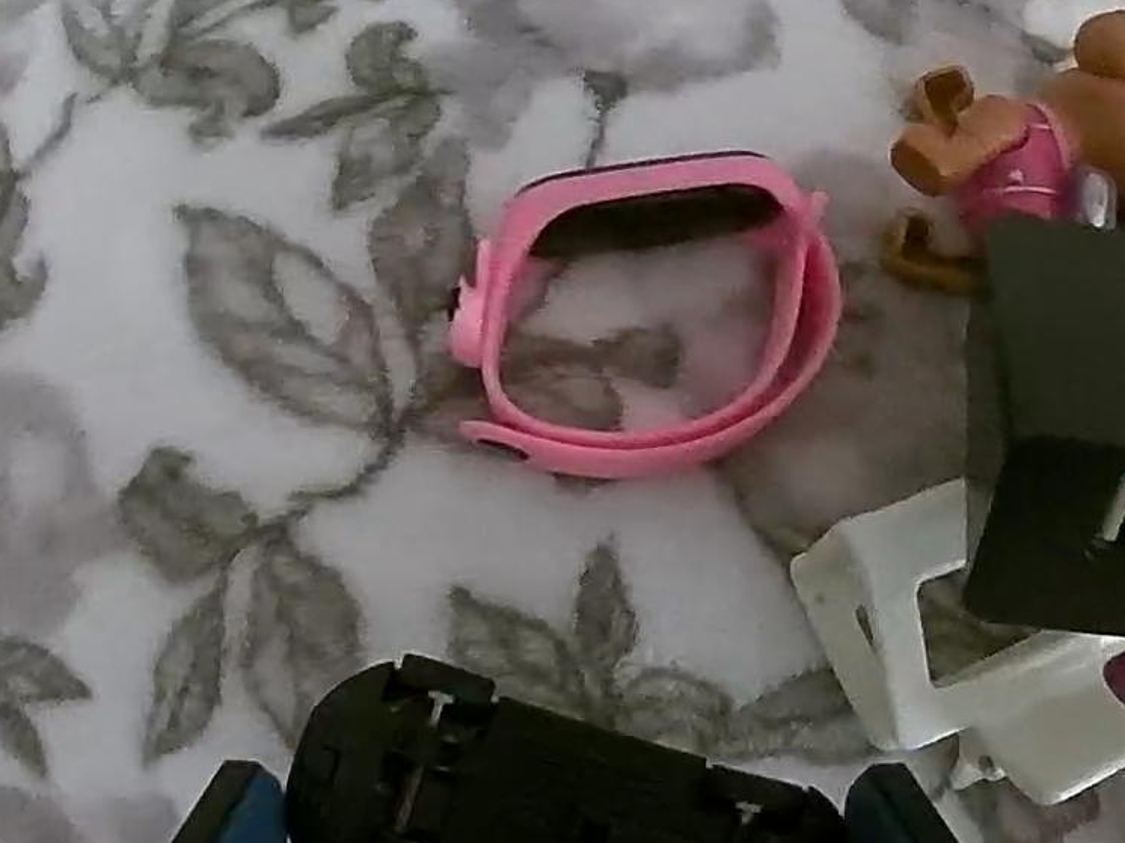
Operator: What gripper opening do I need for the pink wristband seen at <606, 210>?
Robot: 6.4 cm
